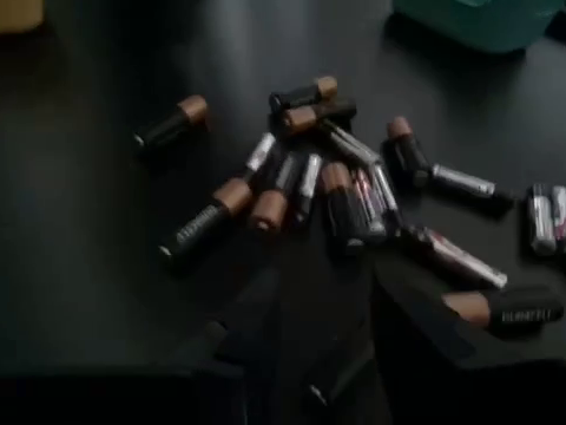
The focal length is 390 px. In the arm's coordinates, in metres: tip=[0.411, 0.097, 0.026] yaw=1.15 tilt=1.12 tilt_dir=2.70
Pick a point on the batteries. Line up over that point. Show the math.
Batteries: pixel (351, 194)
Spot straight below the gripper: (307, 341)
Offset right in the image ~ 0.022 m
Offset up in the image ~ 0.068 m
Image right, in the arm's axes = (cos(yaw), sin(yaw)) = (cos(1.15), sin(1.15)) = (0.408, 0.913)
Image up, in the arm's axes = (-sin(yaw), cos(yaw)) = (-0.913, 0.408)
Move = offset right * image right + offset up * image up = 0.022 * (0.408, 0.913) + 0.068 * (-0.913, 0.408) = (-0.053, 0.048) m
Goal = tip + move = (0.411, 0.097) + (-0.053, 0.048) = (0.358, 0.145) m
Length of the move = sqrt((-0.053)**2 + 0.048**2) = 0.072 m
Lined up already (within 0.02 m)? 0.072 >= 0.02, so no
